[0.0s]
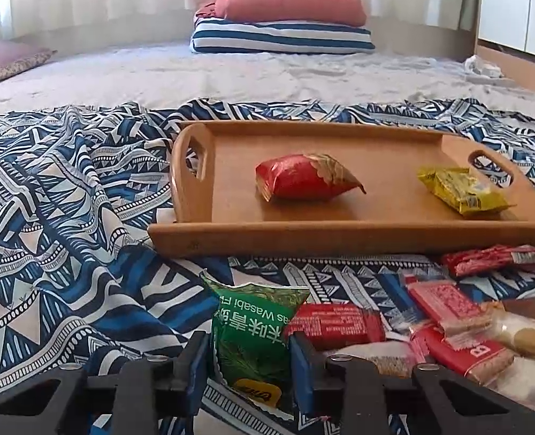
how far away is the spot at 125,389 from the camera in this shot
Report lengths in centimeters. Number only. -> 8.0
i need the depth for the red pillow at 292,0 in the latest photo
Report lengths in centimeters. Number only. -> 126.6
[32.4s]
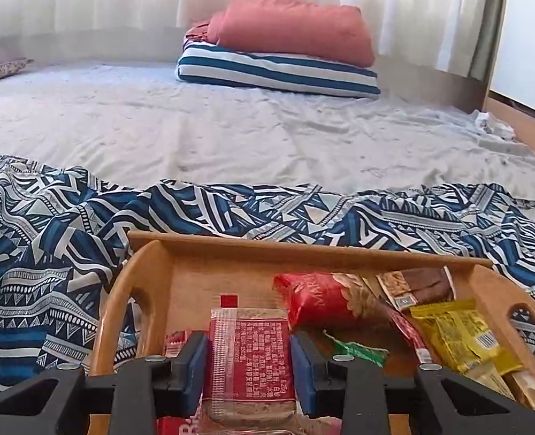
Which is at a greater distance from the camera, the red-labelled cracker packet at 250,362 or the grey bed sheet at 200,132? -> grey bed sheet
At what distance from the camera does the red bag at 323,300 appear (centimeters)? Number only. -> 26.9
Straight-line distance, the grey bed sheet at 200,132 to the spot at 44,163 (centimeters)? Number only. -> 28.8
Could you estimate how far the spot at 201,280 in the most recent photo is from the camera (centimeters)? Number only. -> 31.9
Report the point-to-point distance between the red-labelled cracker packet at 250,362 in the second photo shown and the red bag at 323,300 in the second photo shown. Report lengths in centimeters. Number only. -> 14.2
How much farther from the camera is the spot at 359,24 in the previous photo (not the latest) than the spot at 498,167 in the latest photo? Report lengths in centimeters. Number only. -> 50.7
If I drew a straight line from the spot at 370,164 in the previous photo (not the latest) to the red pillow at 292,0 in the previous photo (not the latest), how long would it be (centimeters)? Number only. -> 110.1
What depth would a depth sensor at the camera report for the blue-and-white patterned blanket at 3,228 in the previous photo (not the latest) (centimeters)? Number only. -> 27.7
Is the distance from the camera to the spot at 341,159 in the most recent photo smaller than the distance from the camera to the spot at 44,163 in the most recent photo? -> No
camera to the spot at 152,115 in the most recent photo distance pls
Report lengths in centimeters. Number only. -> 77.1
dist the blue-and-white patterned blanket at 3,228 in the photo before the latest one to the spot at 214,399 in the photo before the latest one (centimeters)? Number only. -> 23.6
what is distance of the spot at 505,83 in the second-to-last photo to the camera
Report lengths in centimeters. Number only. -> 107.9
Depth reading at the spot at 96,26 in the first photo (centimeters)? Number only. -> 147.1
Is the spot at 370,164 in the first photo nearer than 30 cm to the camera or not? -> No
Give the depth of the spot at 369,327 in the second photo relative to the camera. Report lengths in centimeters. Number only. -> 27.8
